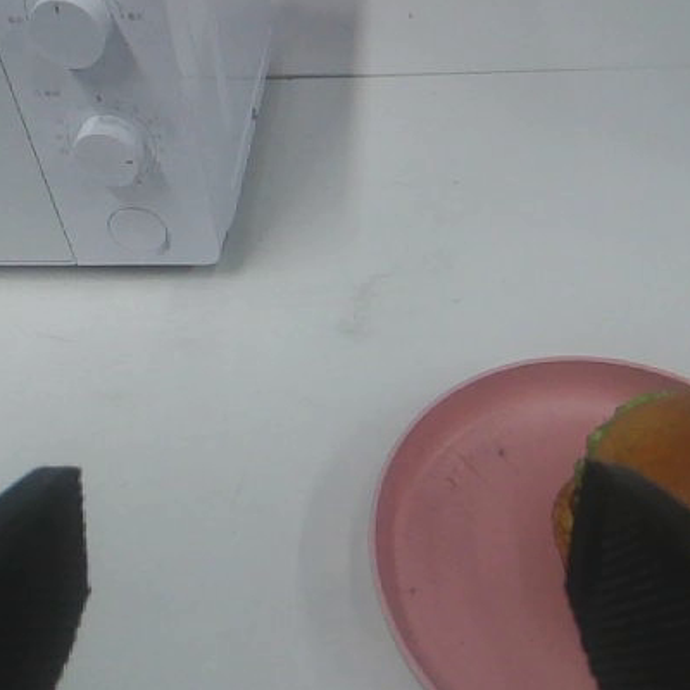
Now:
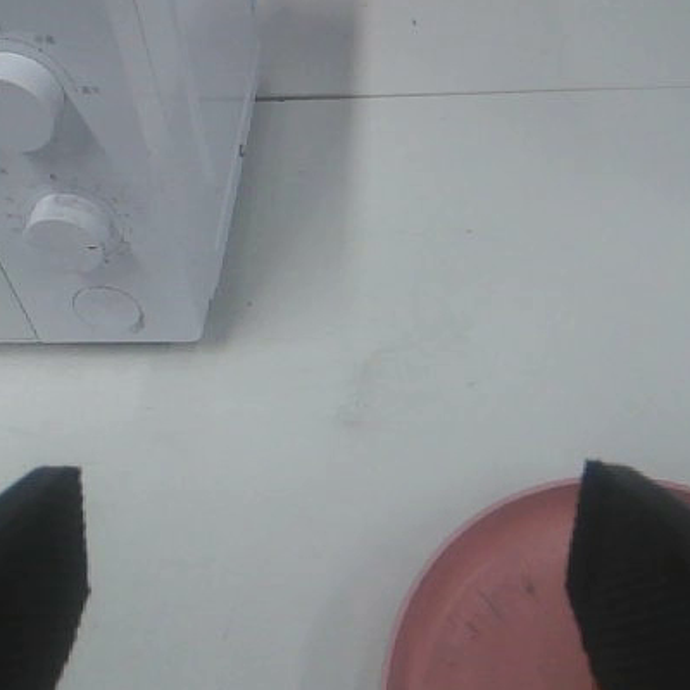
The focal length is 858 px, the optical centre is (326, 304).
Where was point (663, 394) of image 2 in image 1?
[622, 307]
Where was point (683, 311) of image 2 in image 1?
[643, 243]
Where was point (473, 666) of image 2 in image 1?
[451, 510]
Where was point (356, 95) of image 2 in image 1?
[357, 75]
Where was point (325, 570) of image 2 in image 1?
[325, 440]
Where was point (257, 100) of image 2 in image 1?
[269, 77]
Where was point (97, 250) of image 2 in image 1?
[133, 164]
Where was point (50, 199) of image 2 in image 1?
[96, 119]
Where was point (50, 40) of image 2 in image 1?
out of view
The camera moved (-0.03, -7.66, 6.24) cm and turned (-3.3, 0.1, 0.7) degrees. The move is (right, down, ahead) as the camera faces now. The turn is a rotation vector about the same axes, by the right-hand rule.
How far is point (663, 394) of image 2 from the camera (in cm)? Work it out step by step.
In image 1: (622, 307)
Lens distortion: small
Without the rotation = (622, 307) rotated by (3.3, -0.1, -0.7) degrees = (621, 254)
Disparity in y = 254 - 394 = -140 px
Pixels from centre = 254 - 304 = -50 px
Depth = (focal length * move down - pixels from centre * move ahead) / disparity = (858 * (-7.66) - (-50) * 6.24) / (-140) = (-6572.28 - (-312)) / (-140) = -6260.28 / (-140) = 44.7 cm
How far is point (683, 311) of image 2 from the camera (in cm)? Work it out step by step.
In image 1: (643, 243)
Lens distortion: small
Without the rotation = (643, 243) rotated by (3.3, -0.1, -0.7) degrees = (642, 189)
Disparity in y = 189 - 311 = -122 px
Pixels from centre = 189 - 304 = -115 px
Depth = (focal length * move down - pixels from centre * move ahead) / disparity = (858 * (-7.66) - (-115) * 6.24) / (-122) = (-6572.28 - (-717.6)) / (-122) = -5854.68 / (-122) = 48.0 cm
